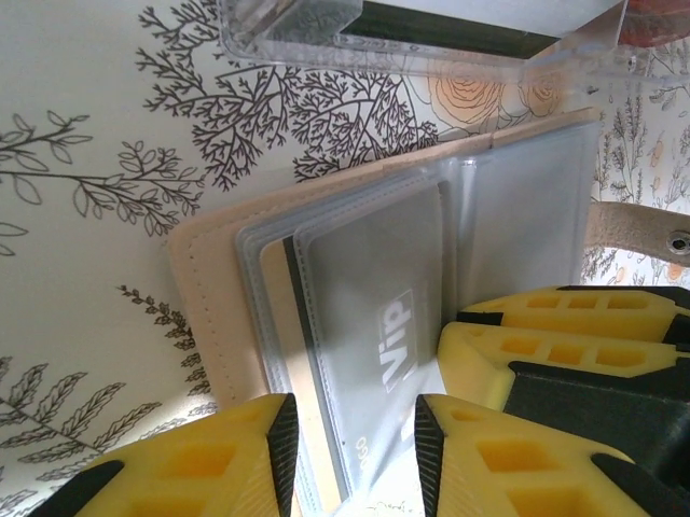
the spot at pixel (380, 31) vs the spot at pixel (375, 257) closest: The spot at pixel (380, 31)
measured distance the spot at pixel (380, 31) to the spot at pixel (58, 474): 11 centimetres
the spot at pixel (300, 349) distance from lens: 10 centimetres
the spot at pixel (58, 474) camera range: 9 centimetres
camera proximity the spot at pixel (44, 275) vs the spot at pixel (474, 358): The spot at pixel (44, 275)
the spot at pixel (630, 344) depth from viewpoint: 10 centimetres
